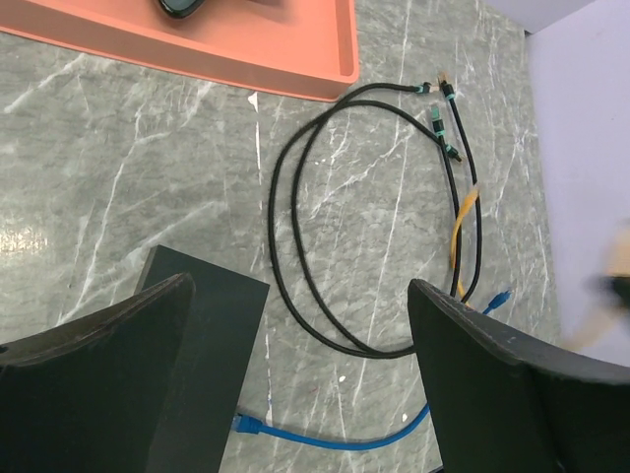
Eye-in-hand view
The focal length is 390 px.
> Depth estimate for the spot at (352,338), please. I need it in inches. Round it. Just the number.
16
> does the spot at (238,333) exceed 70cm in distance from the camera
No.
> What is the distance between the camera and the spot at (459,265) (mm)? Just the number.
523
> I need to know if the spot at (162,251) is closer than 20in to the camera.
Yes.
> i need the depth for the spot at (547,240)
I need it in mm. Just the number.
700
